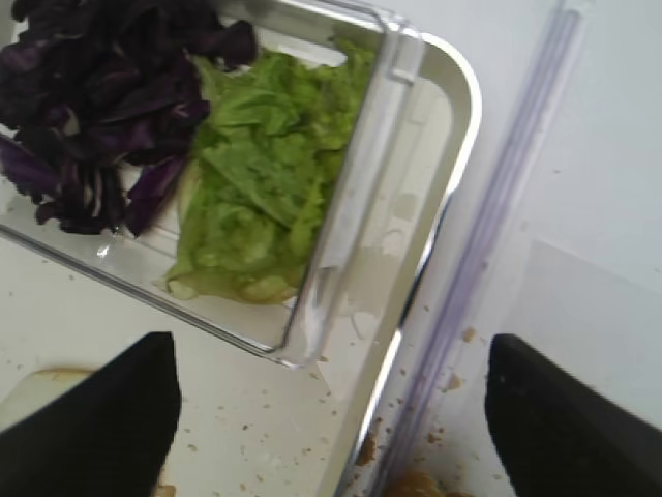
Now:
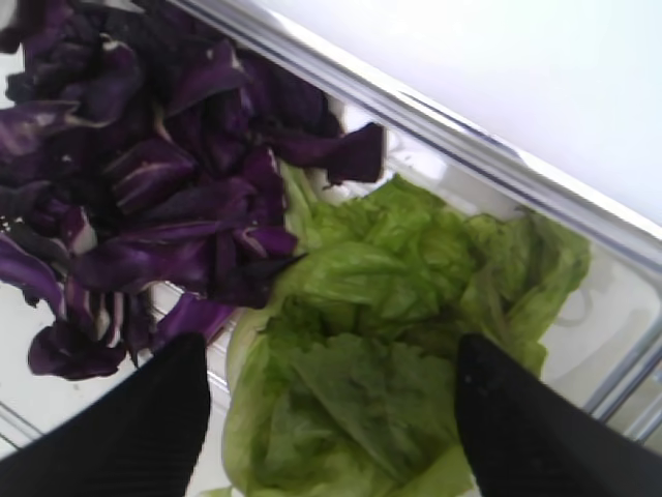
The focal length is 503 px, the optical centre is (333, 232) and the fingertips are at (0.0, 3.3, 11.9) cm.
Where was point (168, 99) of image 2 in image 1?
[117, 24]
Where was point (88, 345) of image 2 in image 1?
[78, 214]
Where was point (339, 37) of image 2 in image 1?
out of view
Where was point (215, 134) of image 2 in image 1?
[150, 47]
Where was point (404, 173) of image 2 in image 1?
[269, 49]
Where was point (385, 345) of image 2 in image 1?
[266, 140]
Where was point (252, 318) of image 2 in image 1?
[189, 170]
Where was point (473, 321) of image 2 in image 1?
[319, 117]
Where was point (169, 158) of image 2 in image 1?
[123, 69]
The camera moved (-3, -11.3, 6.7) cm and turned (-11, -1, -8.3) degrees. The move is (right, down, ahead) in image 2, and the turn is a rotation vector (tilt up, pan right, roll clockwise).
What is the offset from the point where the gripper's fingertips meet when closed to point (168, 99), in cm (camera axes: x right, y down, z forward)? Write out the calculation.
Match in image 1: (117, 24)
Lens distortion: small
With the camera's turn undone = (117, 24) rotated by (11, 1, 8.3) degrees = (147, -131)
Disparity in y = -131 - 99 = -230 px
Pixels from centre = -131 - 232 = -363 px
Depth = (focal length * move down - pixels from centre * move ahead) / disparity = (503 * (-11.3) - (-363) * 6.7) / (-230) = (-5683.9 - (-2432.1)) / (-230) = -3251.8 / (-230) = 14.1 cm
Right of the camera = (x - centre x) * depth / focal length = (168 - 333) * 14.1 / 503 = -4.6 cm
Down from the camera = (y - centre y) * depth / focal length = (99 - 232) * 14.1 / 503 = -3.7 cm
Offset = (right, down, depth) - fingertips = (-4.6, -3.7, 14.1) - (0.0, 3.3, 11.9) = (-4.6, -7.0, 2.2) cm
Between the fingers? no
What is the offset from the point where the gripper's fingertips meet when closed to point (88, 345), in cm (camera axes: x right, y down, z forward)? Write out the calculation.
Match in image 1: (78, 214)
Lens distortion: small
With the camera's turn undone = (78, 214) rotated by (11, 1, 8.3) degrees = (93, 79)
Disparity in y = 79 - 345 = -266 px
Pixels from centre = 79 - 232 = -153 px
Depth = (focal length * move down - pixels from centre * move ahead) / disparity = (503 * (-11.3) - (-153) * 6.7) / (-266) = (-5683.9 - (-1025.1)) / (-266) = -4658.8 / (-266) = 17.5 cm
Right of the camera = (x - centre x) * depth / focal length = (88 - 333) * 17.5 / 503 = -8.5 cm
Down from the camera = (y - centre y) * depth / focal length = (345 - 232) * 17.5 / 503 = 3.9 cm
Offset = (right, down, depth) - fingertips = (-8.5, 3.9, 17.5) - (0.0, 3.3, 11.9) = (-8.5, 0.6, 5.6) cm
Between the fingers? no
